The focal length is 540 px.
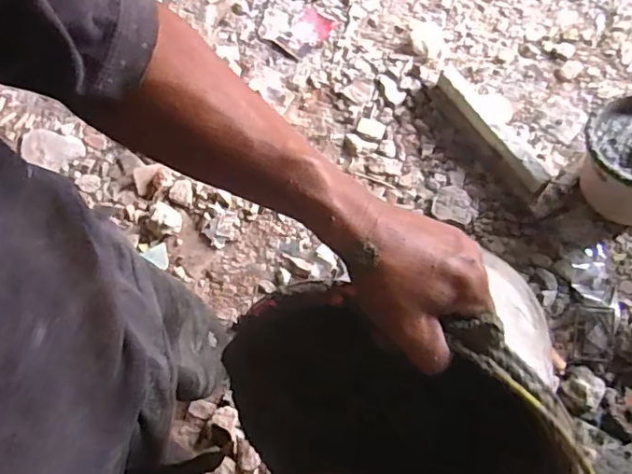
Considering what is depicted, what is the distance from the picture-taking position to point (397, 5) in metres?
1.483

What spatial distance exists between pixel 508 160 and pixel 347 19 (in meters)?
0.608

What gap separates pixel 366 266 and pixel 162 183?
1.119 m

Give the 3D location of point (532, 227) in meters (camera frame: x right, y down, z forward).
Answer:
(0.493, -0.022, 1.207)

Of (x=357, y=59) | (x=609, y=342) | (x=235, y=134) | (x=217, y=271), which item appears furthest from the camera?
(x=357, y=59)

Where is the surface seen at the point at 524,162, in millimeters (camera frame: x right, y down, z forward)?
(463, -165, 1179)

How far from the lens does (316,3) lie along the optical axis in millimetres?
1505

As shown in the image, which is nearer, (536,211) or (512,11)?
(536,211)

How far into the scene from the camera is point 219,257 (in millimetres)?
1289

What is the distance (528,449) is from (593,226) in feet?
2.793

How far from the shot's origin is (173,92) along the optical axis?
0.953ft

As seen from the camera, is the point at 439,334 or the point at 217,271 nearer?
the point at 439,334

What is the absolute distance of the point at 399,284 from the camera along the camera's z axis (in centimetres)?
30.9

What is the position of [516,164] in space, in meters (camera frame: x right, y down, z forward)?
(0.452, -0.163, 1.195)

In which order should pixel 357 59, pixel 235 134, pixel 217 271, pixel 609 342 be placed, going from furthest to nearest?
pixel 357 59 → pixel 217 271 → pixel 609 342 → pixel 235 134

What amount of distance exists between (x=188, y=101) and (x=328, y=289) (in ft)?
0.531

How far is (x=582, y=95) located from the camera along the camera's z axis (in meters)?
1.322

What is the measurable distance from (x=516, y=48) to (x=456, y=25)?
17.3cm

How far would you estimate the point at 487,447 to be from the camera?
49.3 centimetres

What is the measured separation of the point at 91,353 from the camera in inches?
13.55

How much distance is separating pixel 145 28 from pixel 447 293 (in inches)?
8.52

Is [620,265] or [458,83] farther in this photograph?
[458,83]

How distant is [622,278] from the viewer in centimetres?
116.3
